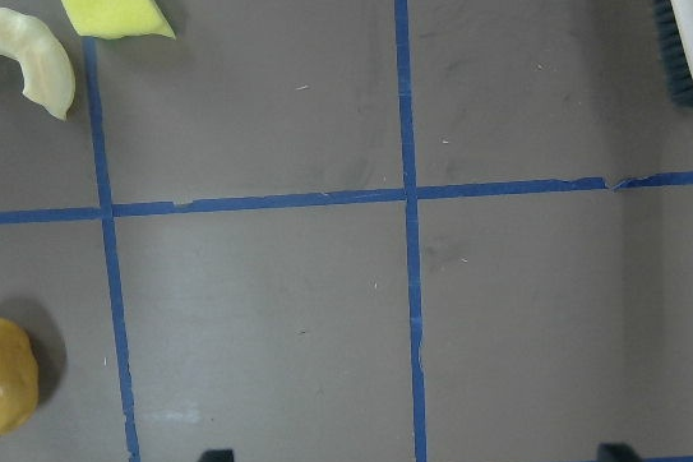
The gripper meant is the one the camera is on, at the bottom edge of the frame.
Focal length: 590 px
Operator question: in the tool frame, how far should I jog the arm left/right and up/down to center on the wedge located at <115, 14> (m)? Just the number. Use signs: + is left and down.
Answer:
(0.202, -0.200)
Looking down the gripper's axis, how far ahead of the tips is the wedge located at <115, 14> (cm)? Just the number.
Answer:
29.7
